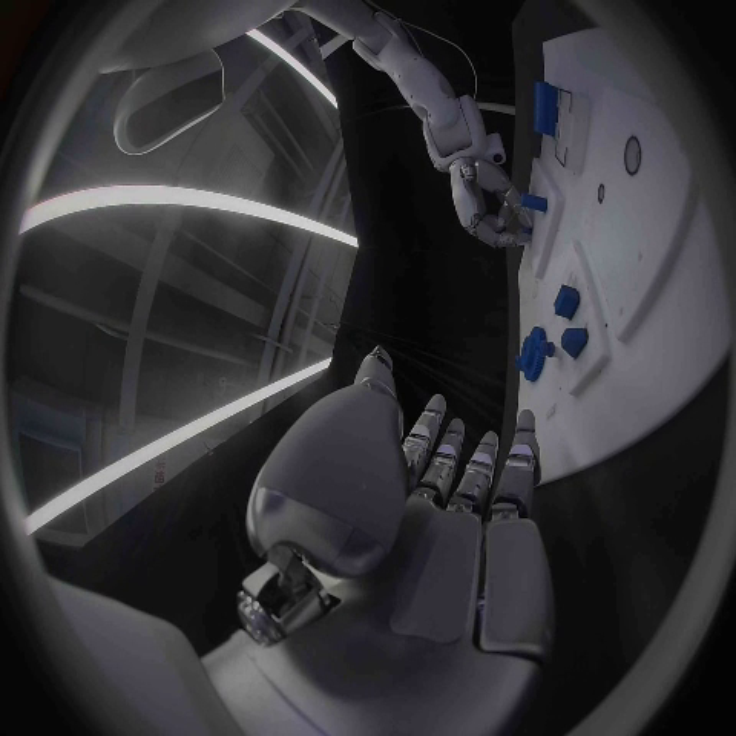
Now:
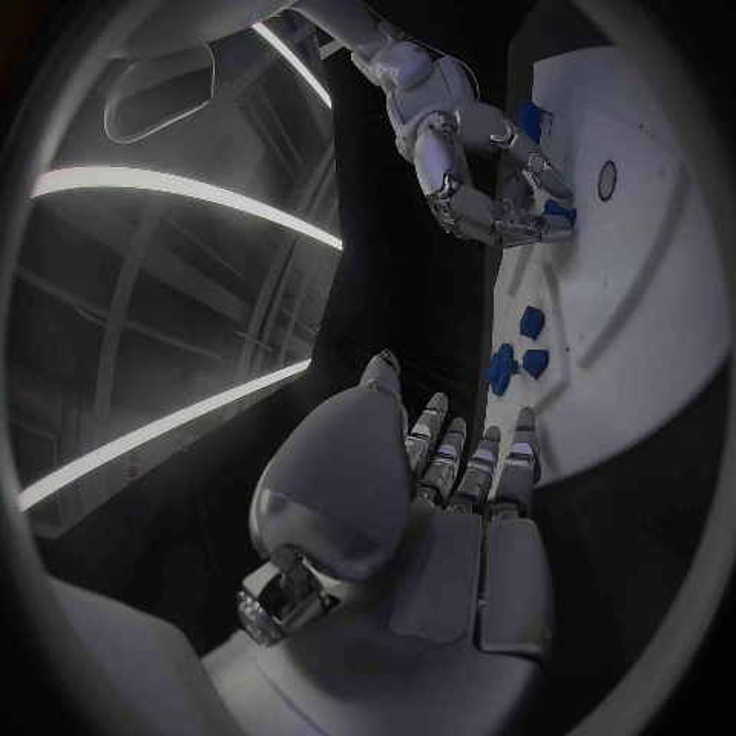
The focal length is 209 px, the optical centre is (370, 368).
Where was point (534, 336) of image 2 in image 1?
[570, 315]
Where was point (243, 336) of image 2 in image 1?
[263, 339]
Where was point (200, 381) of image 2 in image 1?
[222, 386]
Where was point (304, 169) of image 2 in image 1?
[314, 170]
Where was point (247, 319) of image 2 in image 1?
[267, 323]
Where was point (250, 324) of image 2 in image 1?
[270, 327]
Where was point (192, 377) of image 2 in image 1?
[215, 383]
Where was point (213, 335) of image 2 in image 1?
[234, 340]
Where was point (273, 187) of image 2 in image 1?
[284, 191]
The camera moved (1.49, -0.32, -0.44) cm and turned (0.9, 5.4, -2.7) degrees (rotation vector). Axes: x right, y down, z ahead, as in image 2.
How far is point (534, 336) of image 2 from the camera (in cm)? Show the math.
In image 1: (570, 315)
Lens distortion: too large to triangulate
Depth by eye ≈ 13.8 cm
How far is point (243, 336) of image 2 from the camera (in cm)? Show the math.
In image 1: (263, 339)
Lens distortion: too large to triangulate
Depth by eye ≈ 208.9 cm
